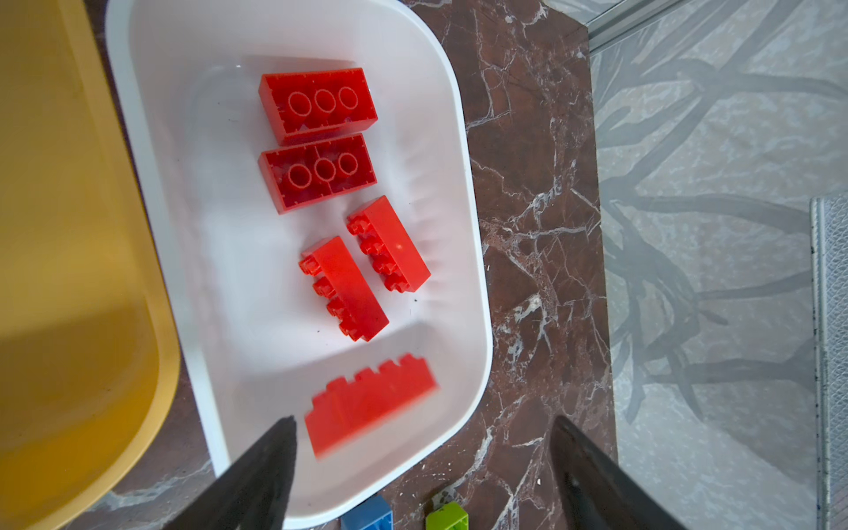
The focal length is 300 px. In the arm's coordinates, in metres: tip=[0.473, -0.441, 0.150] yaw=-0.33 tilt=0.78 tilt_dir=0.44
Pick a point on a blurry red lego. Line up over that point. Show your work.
Blurry red lego: pixel (371, 403)
Where the gripper would land: (307, 352)
Gap right in the image ≈ 0.031 m
Gap up in the image ≈ -0.028 m
Image right, in the arm's axes = (cos(yaw), sin(yaw)) = (cos(-0.33), sin(-0.33)) = (0.946, -0.324)
Image up, in the arm's axes = (-sin(yaw), cos(yaw)) = (0.324, 0.946)
Move = gap right × image right + gap up × image up = 0.031 × (0.946, -0.324) + (-0.028) × (0.324, 0.946) = (0.020, -0.037) m
Goal = tip + move = (0.473, -0.441) + (0.020, -0.037) = (0.493, -0.478) m
Distance to move = √(0.020² + (-0.037)²) = 0.042 m
Lined up before the move (within 0.02 m)? 0.042 ≥ 0.02, so no
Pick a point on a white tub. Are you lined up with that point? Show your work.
White tub: pixel (458, 151)
Where the gripper would land: (307, 352)
Gap right in the image ≈ 0.075 m
Gap up in the image ≈ 0.123 m
Image right, in the arm's axes = (cos(yaw), sin(yaw)) = (cos(-0.33), sin(-0.33)) = (0.946, -0.324)
Image up, in the arm's axes = (-sin(yaw), cos(yaw)) = (0.324, 0.946)
Move = gap right × image right + gap up × image up = 0.075 × (0.946, -0.324) + 0.123 × (0.324, 0.946) = (0.111, 0.092) m
Goal = tip + move = (0.473, -0.441) + (0.111, 0.092) = (0.584, -0.349) m
Distance to move = √(0.111² + 0.092²) = 0.144 m
Lined up (within 0.02 m)? 0.144 ≥ 0.02, so no
